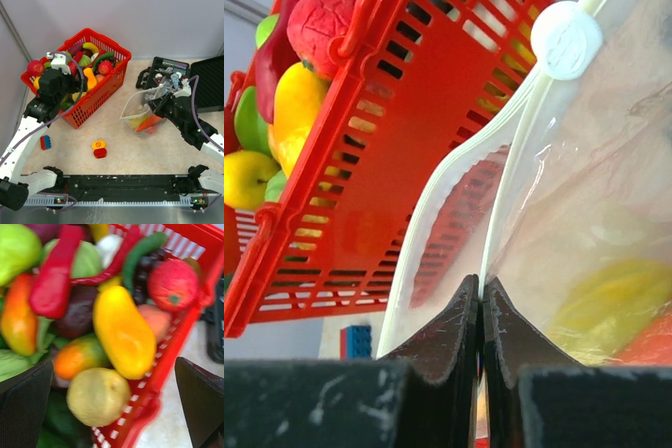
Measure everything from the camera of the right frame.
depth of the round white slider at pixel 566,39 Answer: Looks like 4.1 inches.
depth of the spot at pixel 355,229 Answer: Looks like 15.8 inches.
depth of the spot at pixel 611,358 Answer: Looks like 8.6 inches.
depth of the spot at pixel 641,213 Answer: Looks like 8.0 inches.
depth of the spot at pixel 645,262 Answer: Looks like 8.5 inches.
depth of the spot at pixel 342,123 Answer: Looks like 12.5 inches.
